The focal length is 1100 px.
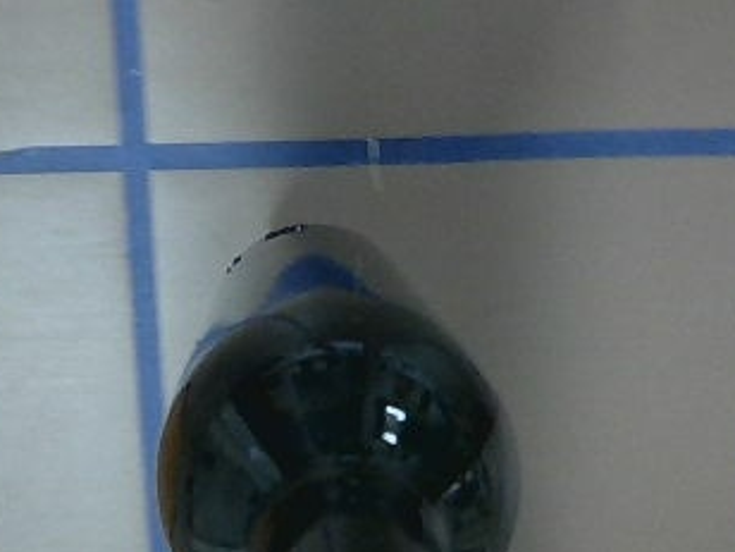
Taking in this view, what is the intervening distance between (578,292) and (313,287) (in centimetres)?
19.9

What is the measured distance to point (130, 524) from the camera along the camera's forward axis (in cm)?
43.8

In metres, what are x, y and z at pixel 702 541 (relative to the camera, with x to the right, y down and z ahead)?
(0.133, 0.106, 0.454)

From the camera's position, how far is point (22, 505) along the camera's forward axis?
0.433 meters

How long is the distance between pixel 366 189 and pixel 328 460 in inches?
8.50

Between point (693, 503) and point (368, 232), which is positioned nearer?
point (368, 232)

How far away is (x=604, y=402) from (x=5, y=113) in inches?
9.86

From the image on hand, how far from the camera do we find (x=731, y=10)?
397 millimetres

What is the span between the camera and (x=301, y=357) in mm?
212

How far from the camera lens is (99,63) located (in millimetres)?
388

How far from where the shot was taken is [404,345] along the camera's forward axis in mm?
217

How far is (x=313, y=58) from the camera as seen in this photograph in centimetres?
39.2

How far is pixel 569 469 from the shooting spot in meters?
0.442

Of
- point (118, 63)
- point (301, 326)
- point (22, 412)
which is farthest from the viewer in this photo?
point (22, 412)

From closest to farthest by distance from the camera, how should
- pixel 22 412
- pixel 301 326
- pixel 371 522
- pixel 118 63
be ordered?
pixel 371 522
pixel 301 326
pixel 118 63
pixel 22 412

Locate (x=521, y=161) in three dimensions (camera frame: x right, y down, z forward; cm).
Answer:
(5.6, -4.2, 40.7)

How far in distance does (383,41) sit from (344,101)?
2.5 centimetres

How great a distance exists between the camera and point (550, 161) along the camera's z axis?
1.338ft

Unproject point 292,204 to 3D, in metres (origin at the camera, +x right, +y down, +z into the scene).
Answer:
(-0.028, -0.026, 0.406)

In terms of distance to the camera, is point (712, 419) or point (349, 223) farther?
point (712, 419)

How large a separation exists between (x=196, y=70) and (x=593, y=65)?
0.141 metres

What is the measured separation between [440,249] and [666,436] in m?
0.117

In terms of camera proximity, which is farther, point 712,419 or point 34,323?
point 712,419
